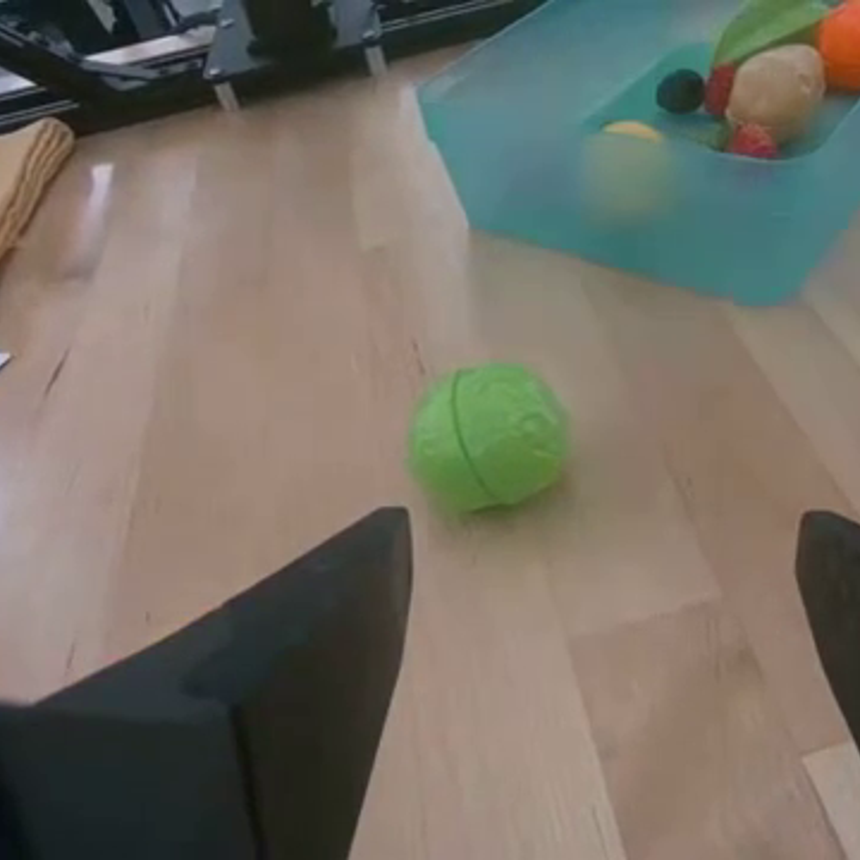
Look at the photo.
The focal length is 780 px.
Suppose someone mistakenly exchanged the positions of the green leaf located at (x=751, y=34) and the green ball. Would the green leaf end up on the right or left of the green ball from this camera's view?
left
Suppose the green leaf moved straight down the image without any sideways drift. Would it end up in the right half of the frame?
yes
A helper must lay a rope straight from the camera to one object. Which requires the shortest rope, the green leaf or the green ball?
the green ball
